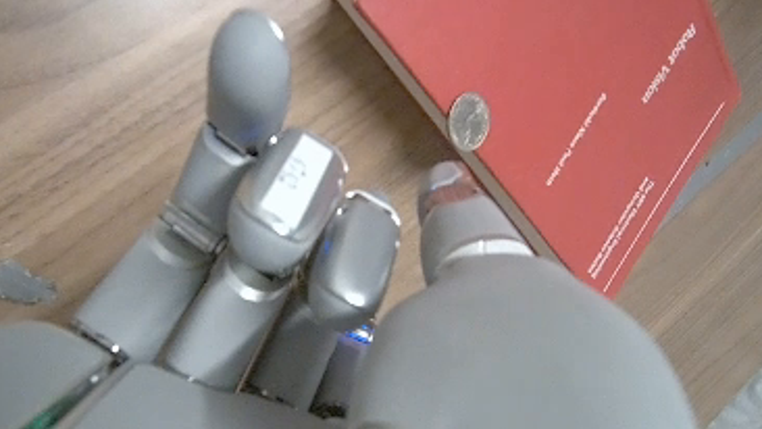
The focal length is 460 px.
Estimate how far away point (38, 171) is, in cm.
17.7
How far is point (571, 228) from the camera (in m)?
0.258
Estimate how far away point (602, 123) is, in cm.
24.8
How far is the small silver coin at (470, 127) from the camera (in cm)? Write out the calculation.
Real size ≈ 2.4 cm
Opposite edges: (456, 98), (480, 146)
Apparent size = √((480 − 456)² + (146 − 98)²) = 54 px
Distance = focal length × real size / apparent size = 460 × 2.4 / 54 = 20.4 cm
